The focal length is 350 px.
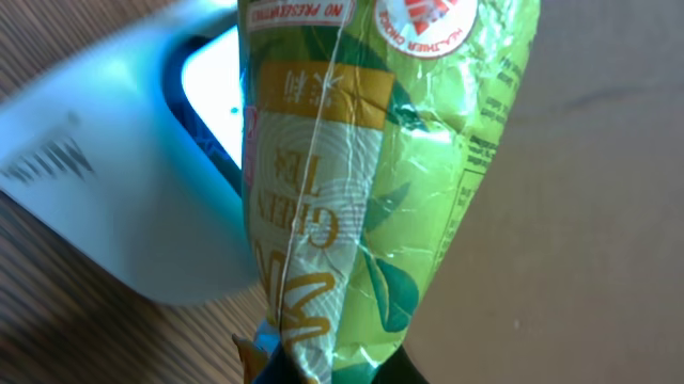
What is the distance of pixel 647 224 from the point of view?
0.748 ft

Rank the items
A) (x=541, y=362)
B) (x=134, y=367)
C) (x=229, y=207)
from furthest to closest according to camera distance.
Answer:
1. (x=541, y=362)
2. (x=134, y=367)
3. (x=229, y=207)

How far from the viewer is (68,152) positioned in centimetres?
9.6

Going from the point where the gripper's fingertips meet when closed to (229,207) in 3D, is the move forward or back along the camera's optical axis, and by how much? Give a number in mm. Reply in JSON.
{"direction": "forward", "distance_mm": 21}

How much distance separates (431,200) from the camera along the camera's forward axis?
63 millimetres

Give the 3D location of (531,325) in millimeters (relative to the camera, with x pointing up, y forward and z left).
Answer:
(-123, 311, -174)

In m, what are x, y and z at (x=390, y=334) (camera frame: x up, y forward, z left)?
(-0.027, 0.065, -0.010)

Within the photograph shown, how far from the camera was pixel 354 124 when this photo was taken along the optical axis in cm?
6.0

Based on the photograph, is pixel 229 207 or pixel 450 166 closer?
pixel 450 166

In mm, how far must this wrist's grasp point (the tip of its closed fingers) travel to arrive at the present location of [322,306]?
35

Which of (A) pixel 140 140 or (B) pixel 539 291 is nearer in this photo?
(A) pixel 140 140

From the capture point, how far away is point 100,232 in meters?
0.119

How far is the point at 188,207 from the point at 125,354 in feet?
0.232

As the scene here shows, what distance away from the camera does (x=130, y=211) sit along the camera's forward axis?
0.371 ft

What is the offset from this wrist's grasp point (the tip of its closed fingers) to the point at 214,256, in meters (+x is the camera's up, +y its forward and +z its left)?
(0.010, 0.033, 0.046)

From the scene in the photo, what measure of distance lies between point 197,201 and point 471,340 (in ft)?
1.087

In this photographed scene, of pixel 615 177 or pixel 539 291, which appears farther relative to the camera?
pixel 539 291

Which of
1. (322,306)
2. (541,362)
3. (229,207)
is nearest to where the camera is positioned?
(322,306)

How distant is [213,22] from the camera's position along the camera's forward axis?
0.107 metres

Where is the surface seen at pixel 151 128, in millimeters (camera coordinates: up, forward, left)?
(18, 97, 53)

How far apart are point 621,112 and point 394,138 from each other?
209 millimetres

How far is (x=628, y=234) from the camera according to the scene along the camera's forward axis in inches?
9.27

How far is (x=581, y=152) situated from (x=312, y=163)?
0.222 metres

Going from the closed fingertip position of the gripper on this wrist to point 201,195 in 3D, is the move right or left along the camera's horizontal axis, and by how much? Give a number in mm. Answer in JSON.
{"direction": "left", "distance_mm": 44}

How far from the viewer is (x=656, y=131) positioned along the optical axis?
0.198 m

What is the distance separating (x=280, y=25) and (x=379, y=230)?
42 millimetres

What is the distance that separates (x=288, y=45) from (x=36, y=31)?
0.127 m
